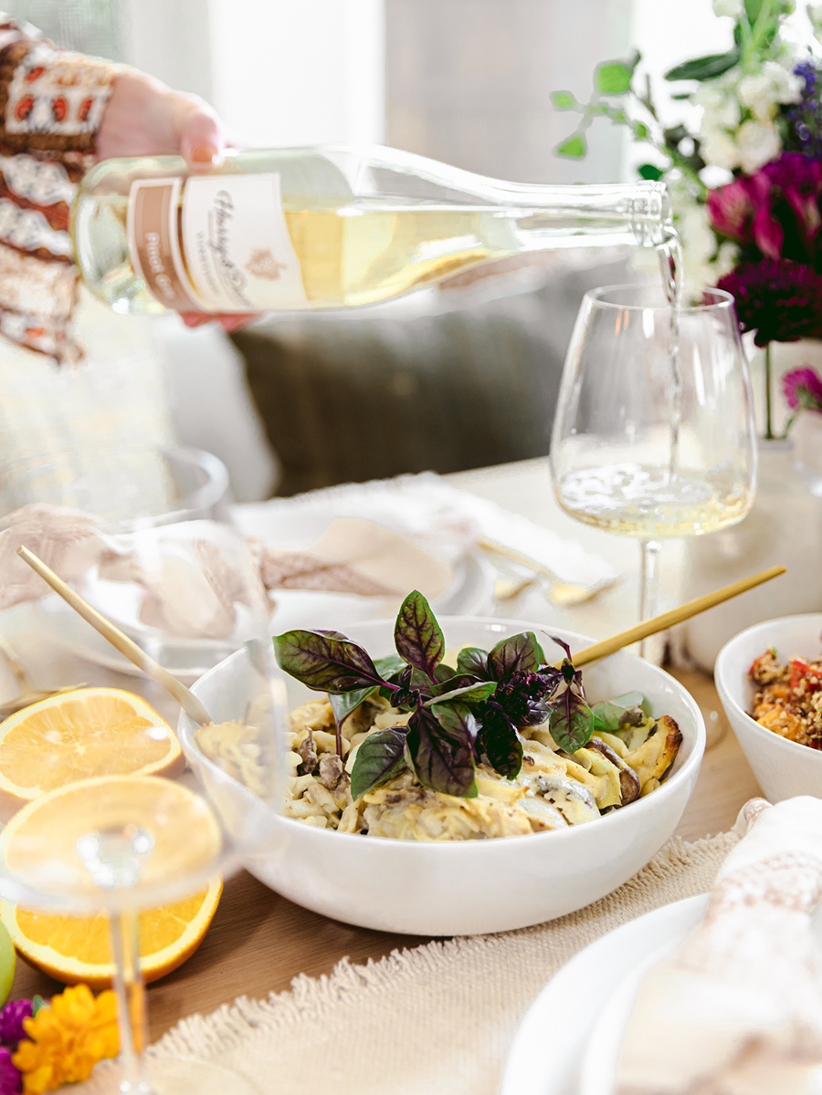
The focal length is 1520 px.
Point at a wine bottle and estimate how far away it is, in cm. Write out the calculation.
Location: (325, 229)
Edge pixels: (76, 237), (668, 212)
Apparent size = √((668 - 76)² + (237 - 212)²) = 593 px
Physical size ≈ 31.1 cm
Depth = focal length · physical size / apparent size = 1520 · 31.1 / 593 = 79.7 cm
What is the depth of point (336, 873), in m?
0.57
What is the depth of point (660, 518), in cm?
75.0
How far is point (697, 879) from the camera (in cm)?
64.0
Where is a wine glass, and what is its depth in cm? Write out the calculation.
Location: (656, 420)
Edge pixels: (646, 652), (656, 288)
Apparent size = √((656 - 646)² + (652 - 288)²) = 364 px
Physical size ≈ 18.0 cm
Depth = focal length · physical size / apparent size = 1520 · 18.0 / 364 = 75.2 cm
